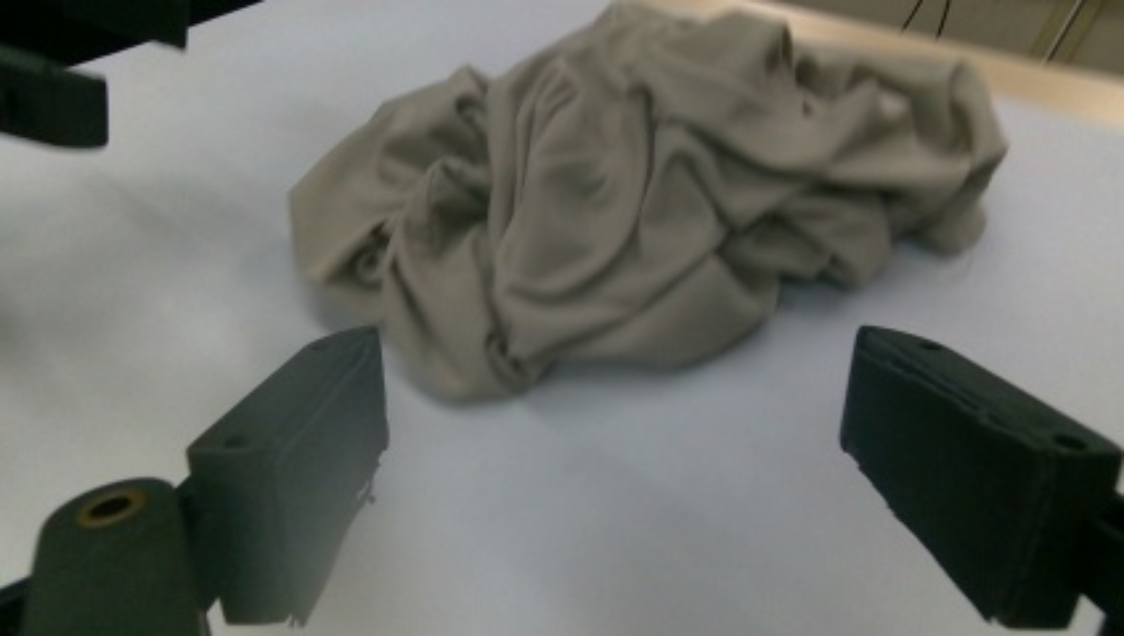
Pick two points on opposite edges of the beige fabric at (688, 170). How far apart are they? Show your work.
True span: about 22.7 cm
Edges: (357, 306), (948, 64)
Span in the image = sqrt((948 - 357)^2 + (306 - 64)^2) = 639 px
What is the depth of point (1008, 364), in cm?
18.4
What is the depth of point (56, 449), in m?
0.194
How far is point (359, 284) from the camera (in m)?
0.215
